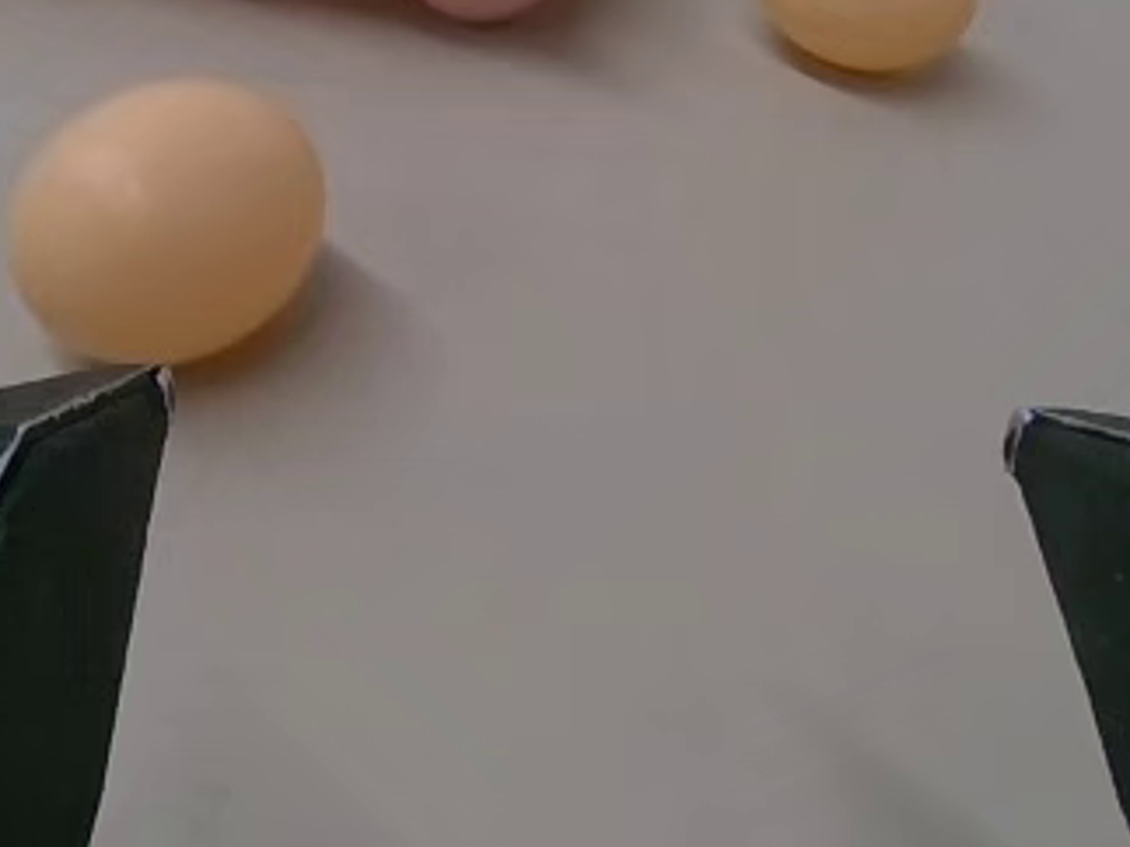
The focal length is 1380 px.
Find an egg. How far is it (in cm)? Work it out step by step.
Location: (166, 222)
Endpoints: (12, 222), (323, 222)
Apparent size = 323 - 12 = 311 px
True size: about 4.3 cm
Distance from the camera = focal length * true size / apparent size = 1380 * 4.3 / 311 = 19.1 cm
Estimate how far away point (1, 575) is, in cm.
6.8
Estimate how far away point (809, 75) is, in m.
0.286
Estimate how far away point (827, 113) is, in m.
0.273
